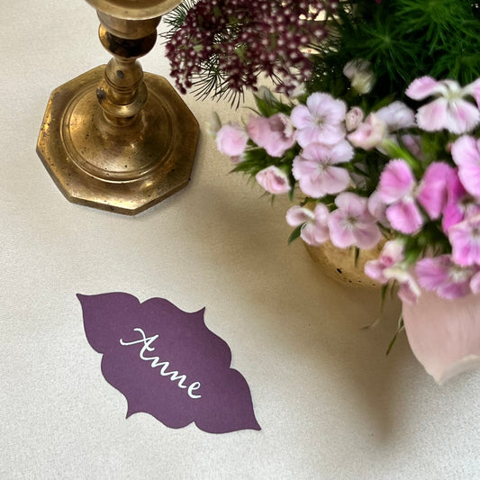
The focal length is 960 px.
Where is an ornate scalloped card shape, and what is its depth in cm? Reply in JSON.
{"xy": [167, 363], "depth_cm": 47.4}
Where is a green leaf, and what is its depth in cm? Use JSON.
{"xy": [395, 335], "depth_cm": 41.9}
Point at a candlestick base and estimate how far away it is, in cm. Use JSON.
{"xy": [118, 147], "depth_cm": 50.8}
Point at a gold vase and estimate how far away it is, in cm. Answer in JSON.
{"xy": [345, 264], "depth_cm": 46.8}
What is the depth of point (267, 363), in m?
0.48
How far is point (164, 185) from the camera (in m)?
0.51
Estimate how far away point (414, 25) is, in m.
0.38
